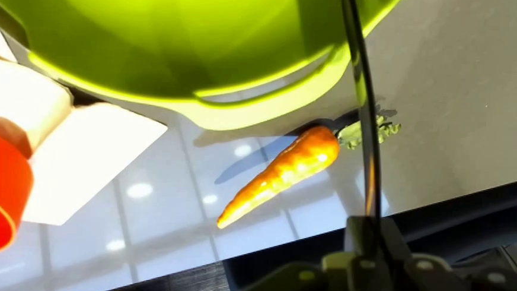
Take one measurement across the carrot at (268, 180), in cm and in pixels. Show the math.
Physical span ≈ 12.7 cm
Opposite edges: (223, 211), (334, 137)
Span in the image = √((334 - 223)² + (211 - 137)²) = 133 px
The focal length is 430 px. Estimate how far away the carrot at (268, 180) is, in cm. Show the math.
Distance from the camera = focal length · physical span / span in the image = 430 · 12.7 / 133 = 41.1 cm
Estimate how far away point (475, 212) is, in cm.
212.9
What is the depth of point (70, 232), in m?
0.44
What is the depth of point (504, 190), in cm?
218.2
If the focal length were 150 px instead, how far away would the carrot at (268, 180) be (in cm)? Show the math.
Distance from the camera = focal length · physical span / span in the image = 150 · 12.7 / 133 = 14.3 cm
